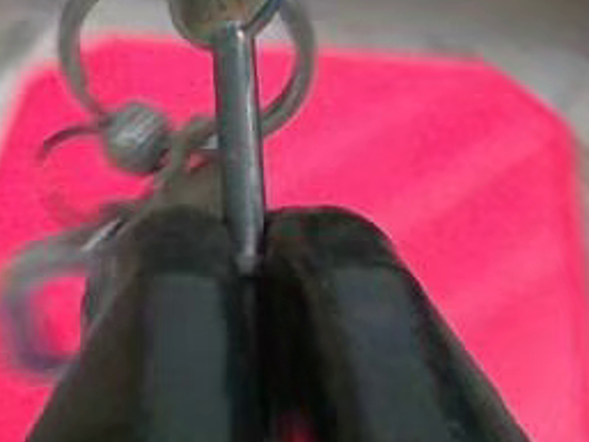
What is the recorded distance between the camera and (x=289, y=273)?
8.0 cm

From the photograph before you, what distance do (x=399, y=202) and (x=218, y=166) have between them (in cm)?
30.6

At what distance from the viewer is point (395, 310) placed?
0.072m

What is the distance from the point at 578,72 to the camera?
1.071 meters

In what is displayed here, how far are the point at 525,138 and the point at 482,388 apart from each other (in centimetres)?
36.9

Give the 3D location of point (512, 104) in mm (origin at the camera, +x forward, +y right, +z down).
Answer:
(438, 99, -54)

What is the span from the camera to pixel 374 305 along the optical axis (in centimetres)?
7.2

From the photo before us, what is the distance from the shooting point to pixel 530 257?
0.385 metres

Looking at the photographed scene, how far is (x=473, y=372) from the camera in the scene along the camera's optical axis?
0.231ft

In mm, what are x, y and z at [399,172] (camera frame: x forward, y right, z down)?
(409, 44, -21)

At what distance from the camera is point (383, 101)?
0.434 meters

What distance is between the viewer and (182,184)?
102 millimetres

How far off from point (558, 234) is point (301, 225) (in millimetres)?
327

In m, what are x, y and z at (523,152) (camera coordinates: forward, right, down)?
(0.420, 0.099, -0.031)

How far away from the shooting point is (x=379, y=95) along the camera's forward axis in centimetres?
43.6
